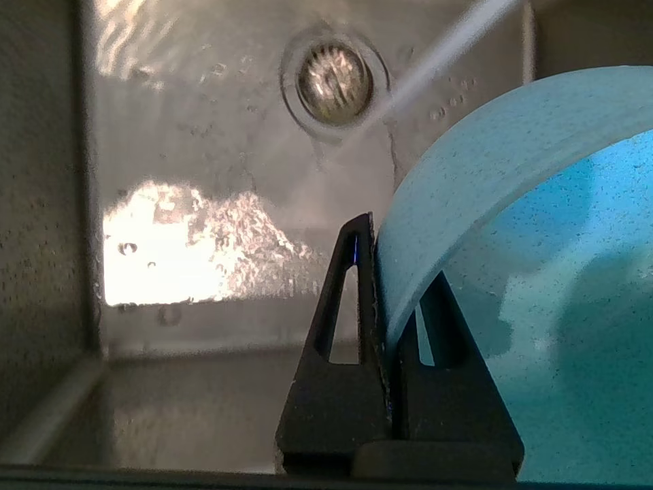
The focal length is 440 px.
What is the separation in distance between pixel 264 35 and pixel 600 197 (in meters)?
0.346

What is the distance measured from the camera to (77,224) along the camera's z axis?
0.354 meters

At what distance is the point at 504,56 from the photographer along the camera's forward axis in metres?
0.464

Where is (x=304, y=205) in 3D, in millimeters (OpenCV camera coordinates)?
(-21, -37, 419)

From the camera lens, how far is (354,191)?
0.430 metres

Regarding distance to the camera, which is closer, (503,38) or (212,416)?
(212,416)

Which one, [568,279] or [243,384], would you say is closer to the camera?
[568,279]

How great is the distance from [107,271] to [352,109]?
0.264 metres

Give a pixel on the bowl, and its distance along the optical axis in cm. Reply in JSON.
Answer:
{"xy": [577, 272], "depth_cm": 14.5}

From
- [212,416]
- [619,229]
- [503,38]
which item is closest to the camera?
[619,229]

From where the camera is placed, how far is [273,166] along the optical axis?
1.338 ft

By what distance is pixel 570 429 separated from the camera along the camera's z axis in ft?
0.451

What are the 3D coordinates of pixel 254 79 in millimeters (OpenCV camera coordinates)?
(-64, -147, 398)

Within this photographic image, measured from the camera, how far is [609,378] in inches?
5.63

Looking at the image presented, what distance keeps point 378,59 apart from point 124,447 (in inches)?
15.20

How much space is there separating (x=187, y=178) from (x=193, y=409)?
190 millimetres

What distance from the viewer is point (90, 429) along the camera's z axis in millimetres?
282

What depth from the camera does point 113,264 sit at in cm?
37.5
